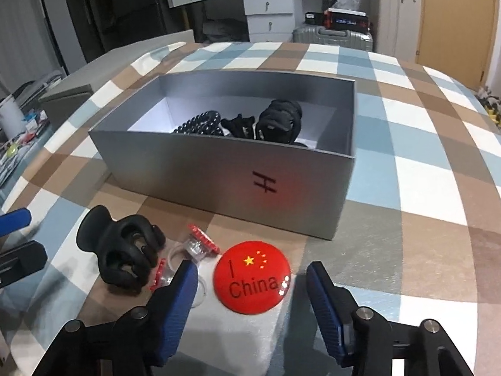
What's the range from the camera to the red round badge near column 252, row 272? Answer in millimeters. 126
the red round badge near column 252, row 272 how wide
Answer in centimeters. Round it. 4
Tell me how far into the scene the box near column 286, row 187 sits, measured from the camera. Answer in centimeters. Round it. 12
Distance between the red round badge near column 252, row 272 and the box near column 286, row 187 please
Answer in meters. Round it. 0.05
